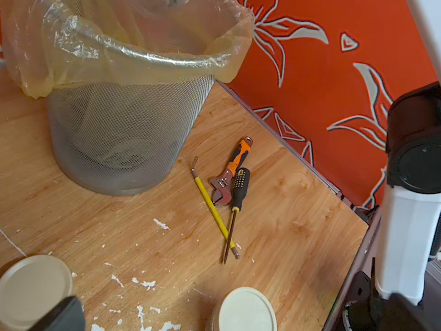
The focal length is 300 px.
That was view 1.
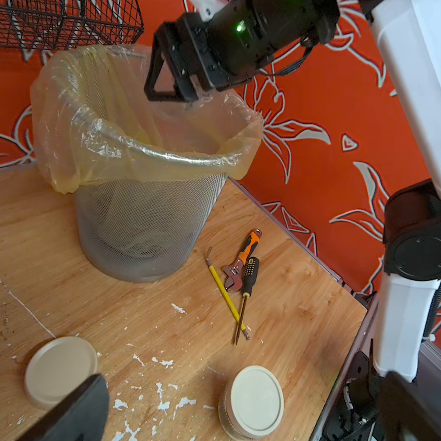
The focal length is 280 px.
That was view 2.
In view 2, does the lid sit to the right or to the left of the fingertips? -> left
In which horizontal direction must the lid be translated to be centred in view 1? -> right
